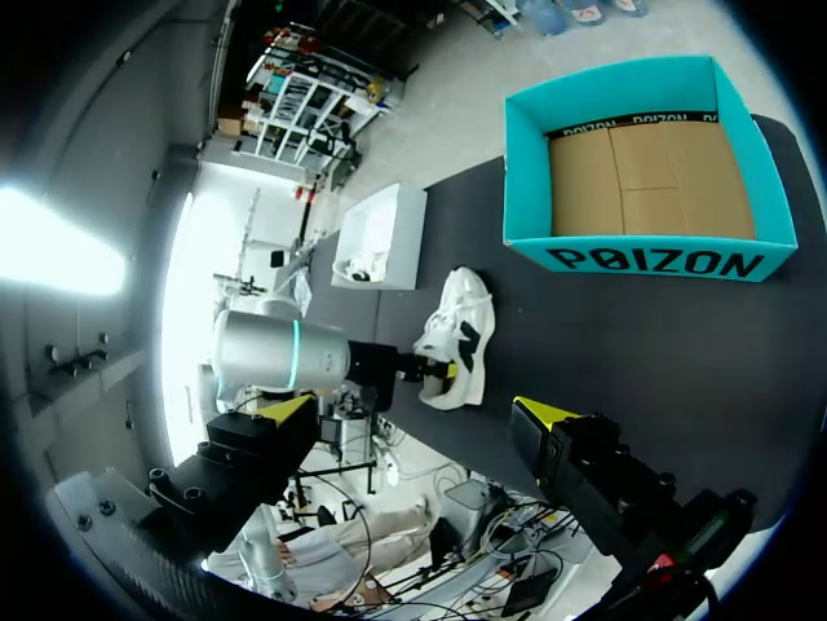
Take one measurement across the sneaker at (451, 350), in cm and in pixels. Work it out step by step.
True size ≈ 28.0 cm
Edges: (442, 409), (466, 268)
Size in the image = √((466 − 442)² + (409 − 268)²) = 143 px
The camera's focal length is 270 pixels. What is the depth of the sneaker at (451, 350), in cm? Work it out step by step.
Distance = focal length × true size / size in the image = 270 × 28.0 / 143 = 52.9 cm
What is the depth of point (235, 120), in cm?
303.6
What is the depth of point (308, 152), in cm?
463.9
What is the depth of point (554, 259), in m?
0.356
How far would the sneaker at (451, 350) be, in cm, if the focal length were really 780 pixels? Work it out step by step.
Distance = focal length × true size / size in the image = 780 × 28.0 / 143 = 152.7 cm
